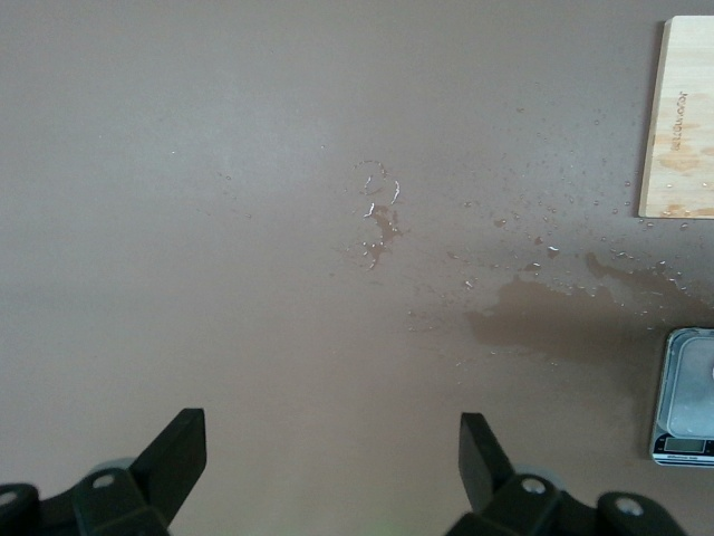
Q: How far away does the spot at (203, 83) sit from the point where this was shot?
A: 0.561 m
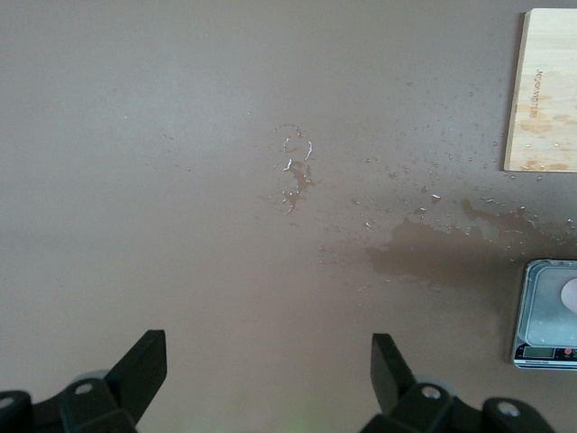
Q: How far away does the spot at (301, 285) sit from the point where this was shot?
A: 0.616 m
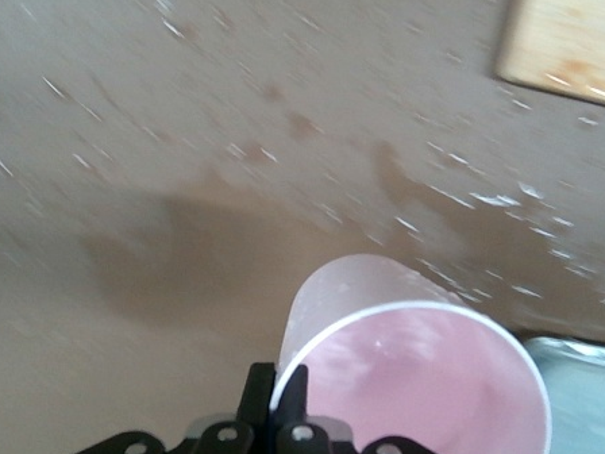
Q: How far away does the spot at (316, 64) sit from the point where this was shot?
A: 0.294 m
